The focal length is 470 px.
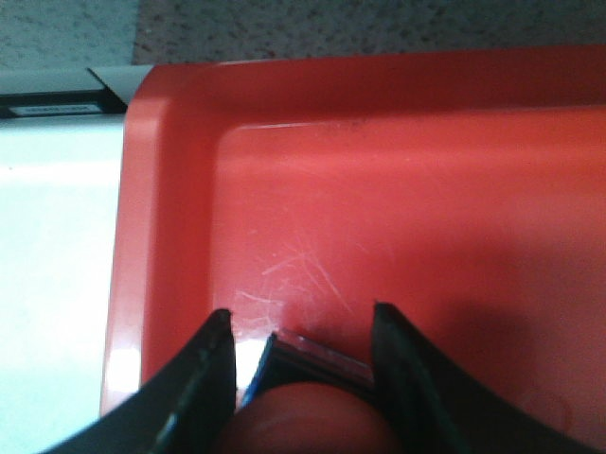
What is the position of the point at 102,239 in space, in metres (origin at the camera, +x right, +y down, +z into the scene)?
(-0.078, 0.009, 0.185)

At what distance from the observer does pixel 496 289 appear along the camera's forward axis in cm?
16.6

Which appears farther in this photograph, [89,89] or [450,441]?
[89,89]

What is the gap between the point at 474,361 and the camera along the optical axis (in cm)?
16.1

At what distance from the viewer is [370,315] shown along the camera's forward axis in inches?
6.62

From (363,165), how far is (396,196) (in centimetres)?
1.7

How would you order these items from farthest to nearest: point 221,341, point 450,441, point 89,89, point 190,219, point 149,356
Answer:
point 89,89 → point 190,219 → point 149,356 → point 221,341 → point 450,441

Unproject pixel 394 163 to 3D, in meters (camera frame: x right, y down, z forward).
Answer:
(0.036, -0.020, 0.178)

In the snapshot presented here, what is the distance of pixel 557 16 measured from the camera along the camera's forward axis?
11.4 cm

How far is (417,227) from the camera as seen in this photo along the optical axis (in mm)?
173

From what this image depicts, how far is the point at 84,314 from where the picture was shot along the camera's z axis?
0.179 meters

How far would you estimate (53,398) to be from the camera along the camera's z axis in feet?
0.566

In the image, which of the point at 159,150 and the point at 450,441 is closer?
the point at 450,441

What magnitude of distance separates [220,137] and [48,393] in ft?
0.376

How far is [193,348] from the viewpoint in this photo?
9.2 centimetres

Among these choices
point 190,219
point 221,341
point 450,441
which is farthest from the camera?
point 190,219

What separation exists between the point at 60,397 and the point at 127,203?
0.260 ft

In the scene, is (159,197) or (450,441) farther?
(159,197)

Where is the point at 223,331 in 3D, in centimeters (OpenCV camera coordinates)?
(-1.6, 2.5, 9.9)

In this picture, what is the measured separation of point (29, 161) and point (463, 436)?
0.197 metres

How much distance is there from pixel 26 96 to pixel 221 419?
0.172 m

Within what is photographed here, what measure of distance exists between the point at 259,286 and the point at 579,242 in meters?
0.114

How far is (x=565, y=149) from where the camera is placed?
0.172 meters
